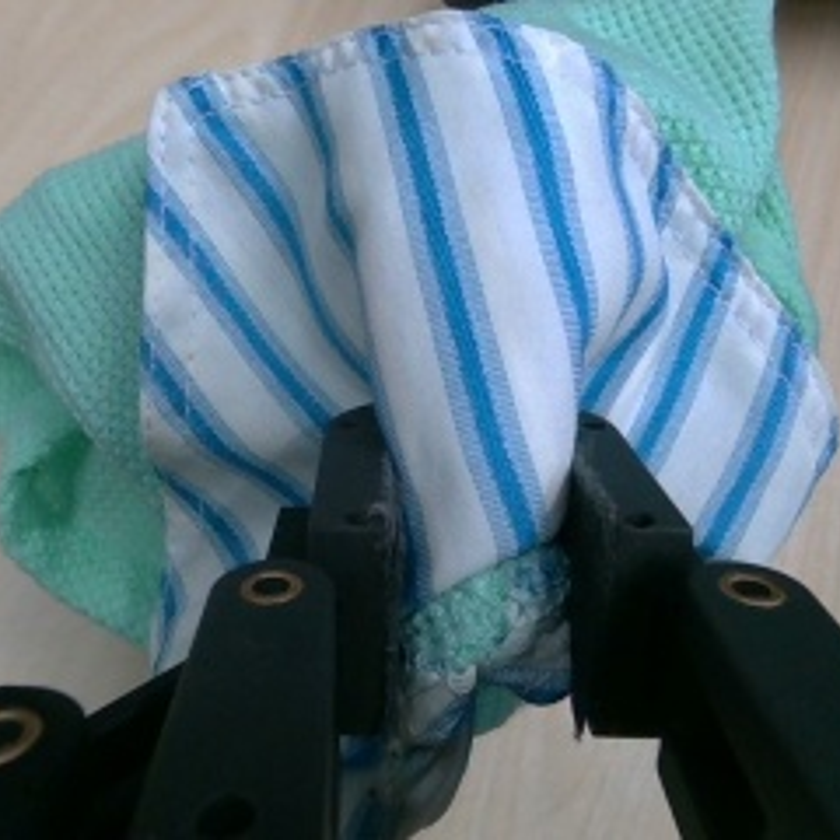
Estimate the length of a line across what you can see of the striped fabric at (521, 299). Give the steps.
Physical span ≈ 8.3 cm
Endpoints: (145, 367), (744, 259)
Apparent span = √((744 − 145)² + (367 − 259)²) = 609 px
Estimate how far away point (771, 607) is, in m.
0.067
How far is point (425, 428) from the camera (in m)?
0.088
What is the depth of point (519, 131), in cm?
8.9
